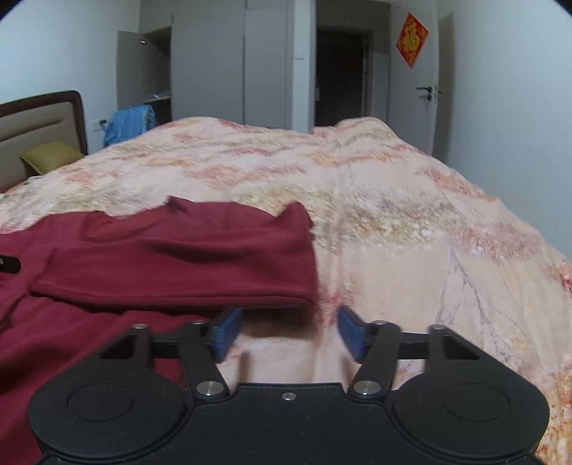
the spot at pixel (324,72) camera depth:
3.4 m.
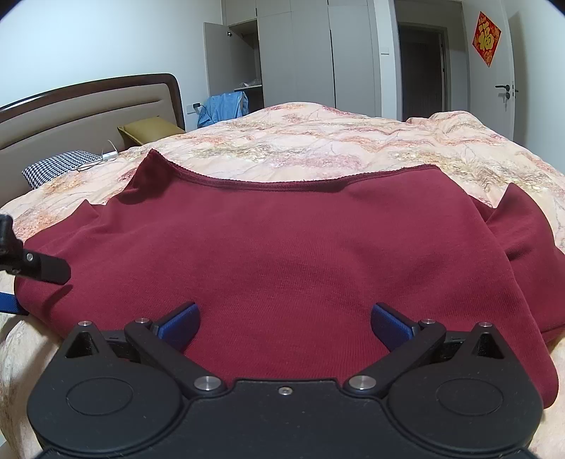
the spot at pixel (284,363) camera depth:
0.1 m.
